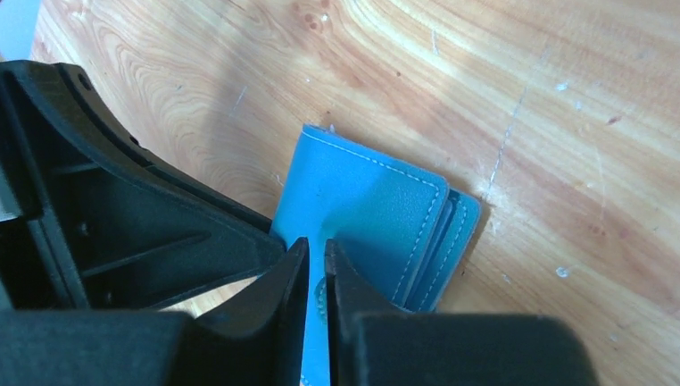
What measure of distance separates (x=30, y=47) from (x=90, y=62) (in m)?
0.211

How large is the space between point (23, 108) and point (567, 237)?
0.586 feet

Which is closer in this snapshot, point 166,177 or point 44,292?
point 44,292

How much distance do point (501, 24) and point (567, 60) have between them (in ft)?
0.081

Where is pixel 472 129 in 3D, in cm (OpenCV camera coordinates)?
(4.6, -2.2, 13.4)

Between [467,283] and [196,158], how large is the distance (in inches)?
6.93

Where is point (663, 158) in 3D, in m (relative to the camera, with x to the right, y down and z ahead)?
(0.086, -0.009, 0.103)

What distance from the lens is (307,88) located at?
0.595ft

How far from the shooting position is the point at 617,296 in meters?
0.108

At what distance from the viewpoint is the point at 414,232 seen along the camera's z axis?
5.21 inches

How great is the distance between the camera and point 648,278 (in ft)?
0.342

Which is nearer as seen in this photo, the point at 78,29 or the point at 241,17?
the point at 241,17

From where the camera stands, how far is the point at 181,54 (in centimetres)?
24.9

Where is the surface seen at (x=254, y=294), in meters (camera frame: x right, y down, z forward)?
(-0.020, 0.024, 0.089)

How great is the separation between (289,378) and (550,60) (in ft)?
0.410

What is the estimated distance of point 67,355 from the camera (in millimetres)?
31

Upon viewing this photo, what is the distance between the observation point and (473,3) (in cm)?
13.4

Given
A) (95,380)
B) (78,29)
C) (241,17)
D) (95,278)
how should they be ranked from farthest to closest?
(78,29)
(241,17)
(95,278)
(95,380)

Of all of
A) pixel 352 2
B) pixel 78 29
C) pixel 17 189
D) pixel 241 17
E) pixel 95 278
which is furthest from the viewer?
pixel 78 29

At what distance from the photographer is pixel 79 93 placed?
0.150 metres

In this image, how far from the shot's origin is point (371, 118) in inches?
6.27

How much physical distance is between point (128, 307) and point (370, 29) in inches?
6.00

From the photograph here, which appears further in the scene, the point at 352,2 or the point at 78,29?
the point at 78,29
